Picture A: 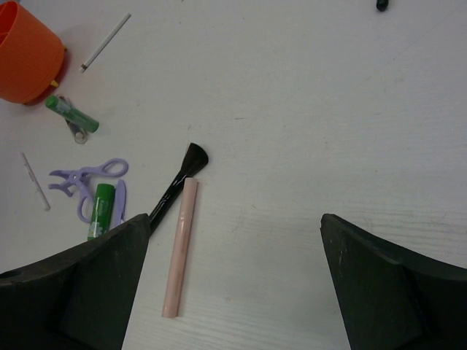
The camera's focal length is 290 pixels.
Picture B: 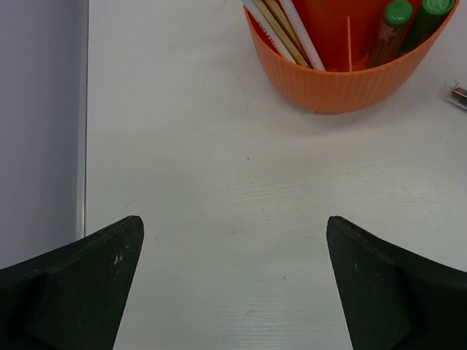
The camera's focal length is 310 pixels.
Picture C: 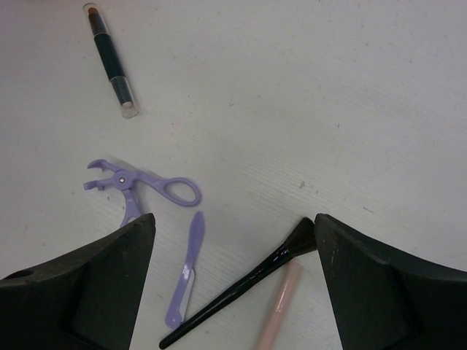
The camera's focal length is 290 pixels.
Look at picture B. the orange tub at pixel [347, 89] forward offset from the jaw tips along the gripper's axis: 11 centimetres
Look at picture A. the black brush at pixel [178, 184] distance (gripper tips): 16 centimetres
